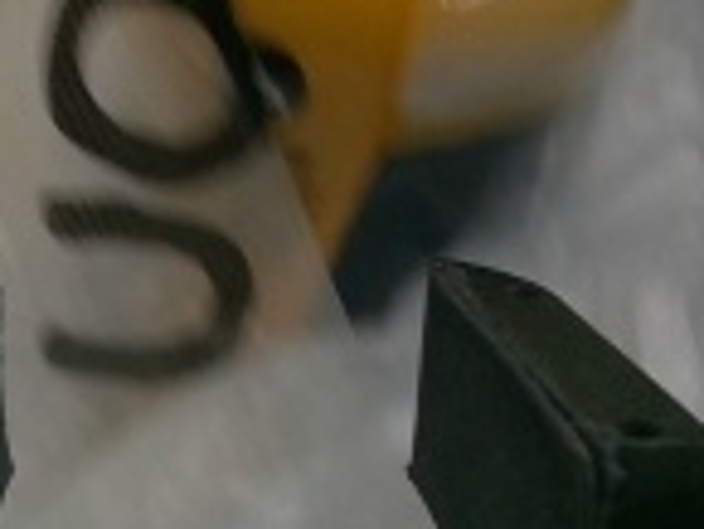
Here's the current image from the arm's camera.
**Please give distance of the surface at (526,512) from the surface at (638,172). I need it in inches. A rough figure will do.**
10 in

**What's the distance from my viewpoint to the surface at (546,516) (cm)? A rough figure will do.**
8 cm

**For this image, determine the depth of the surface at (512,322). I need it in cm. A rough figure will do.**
9 cm

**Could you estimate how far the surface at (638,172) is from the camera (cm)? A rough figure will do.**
31 cm

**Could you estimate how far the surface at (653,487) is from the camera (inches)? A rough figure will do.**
3 in

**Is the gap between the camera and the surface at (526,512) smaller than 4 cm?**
nope

